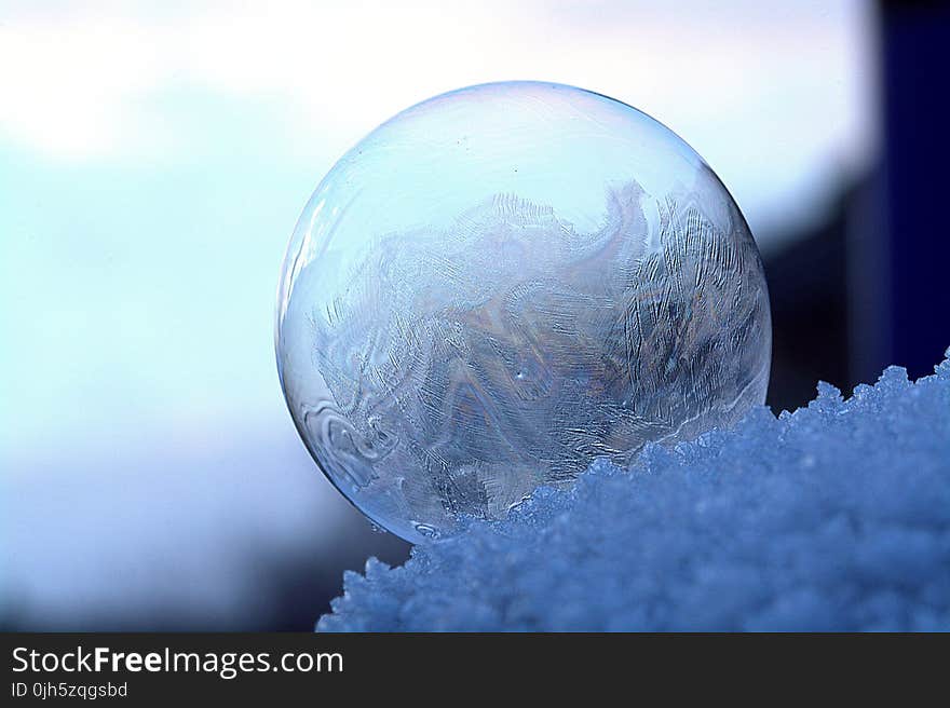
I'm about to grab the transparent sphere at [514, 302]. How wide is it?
4.4 cm
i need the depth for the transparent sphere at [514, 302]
14.7 cm
